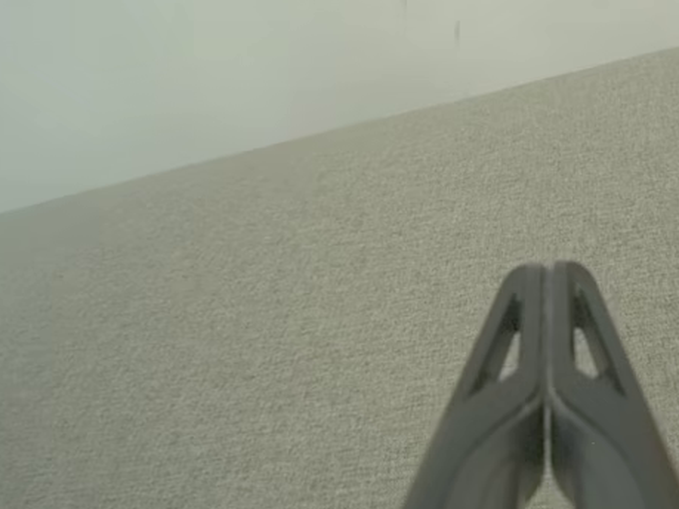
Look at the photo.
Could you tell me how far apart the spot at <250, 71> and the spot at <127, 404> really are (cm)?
44.1 cm

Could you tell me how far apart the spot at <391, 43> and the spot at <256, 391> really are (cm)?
42.9 cm

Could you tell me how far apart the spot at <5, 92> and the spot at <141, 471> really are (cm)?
60.2 cm

